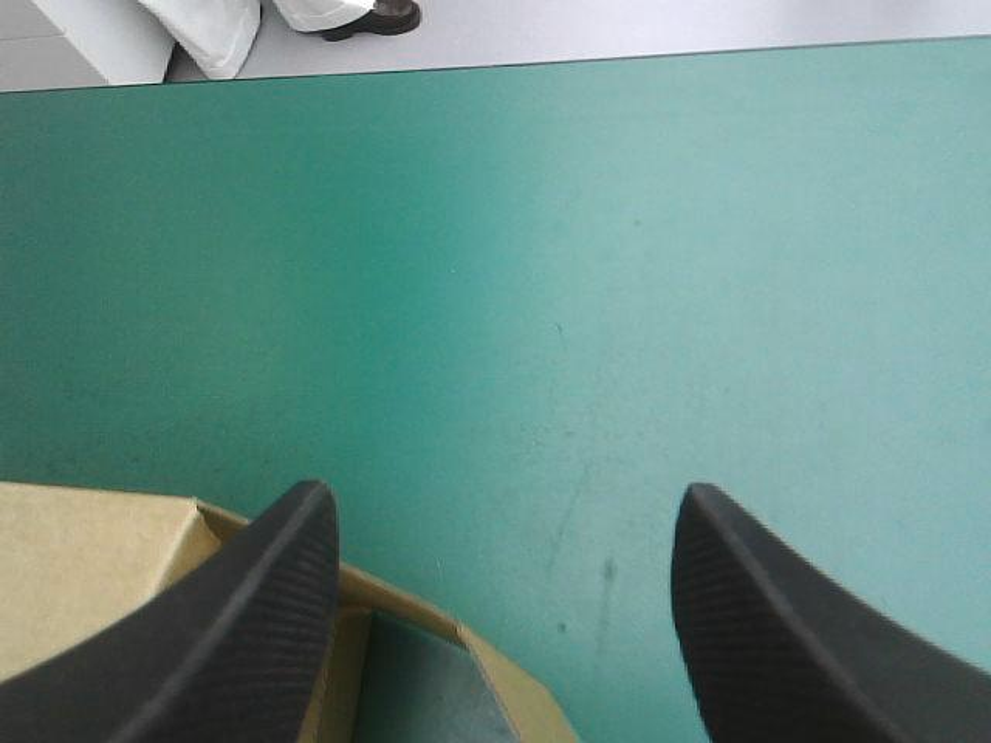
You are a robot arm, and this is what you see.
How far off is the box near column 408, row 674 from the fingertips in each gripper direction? 4.8 centimetres left, 24.0 centimetres down, 21.6 centimetres forward
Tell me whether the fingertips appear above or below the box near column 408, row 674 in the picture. above
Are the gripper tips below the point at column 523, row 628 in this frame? no
